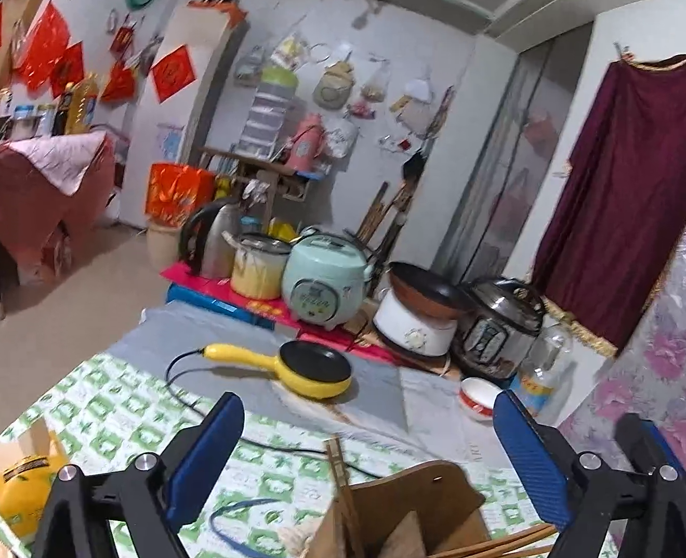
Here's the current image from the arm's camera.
Between the red-and-white bowl at column 479, row 399 and the green-and-white checked cloth at column 108, row 420, how far is it? Answer: Approximately 69.6 cm
Between the bottle at column 544, row 368 and point column 333, row 276, how far is it? Answer: Approximately 56.7 cm
Between the yellow electric pan at column 316, row 368 and the rice cooker at column 324, row 285, how far is it? Answer: Approximately 22.3 cm
Between point column 212, row 521 and the pressure cooker at column 503, row 326, how far is it? Answer: Approximately 77.8 cm
Between point column 368, row 314 and the wooden utensil holder at column 404, row 519, how far is it? Answer: Approximately 71.1 cm
Between point column 282, row 210 and point column 518, row 111, how far is it? Answer: Approximately 189.6 cm
